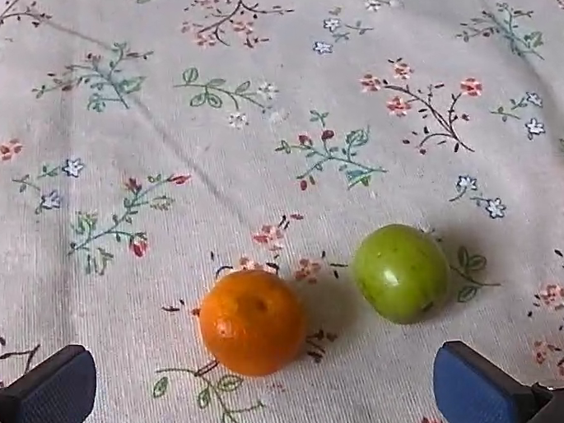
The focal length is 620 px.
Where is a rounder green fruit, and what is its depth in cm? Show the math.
Location: (400, 269)
Opposite edges: (371, 233), (431, 309)
Span in the image = sqrt((431 - 371)^2 + (309 - 233)^2) = 97 px
Real span: about 3.1 cm
Distance from the camera = focal length * real span / span in the image = 620 * 3.1 / 97 = 19.8 cm
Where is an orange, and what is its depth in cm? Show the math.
Location: (249, 318)
Opposite edges: (214, 284), (291, 360)
Span in the image = sqrt((291 - 214)^2 + (360 - 284)^2) = 108 px
Real span: about 3.3 cm
Distance from the camera = focal length * real span / span in the image = 620 * 3.3 / 108 = 18.9 cm
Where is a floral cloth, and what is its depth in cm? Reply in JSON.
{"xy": [176, 113], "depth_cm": 26.2}
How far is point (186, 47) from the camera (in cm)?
28.8
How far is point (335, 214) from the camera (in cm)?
23.1
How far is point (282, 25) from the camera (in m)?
0.298
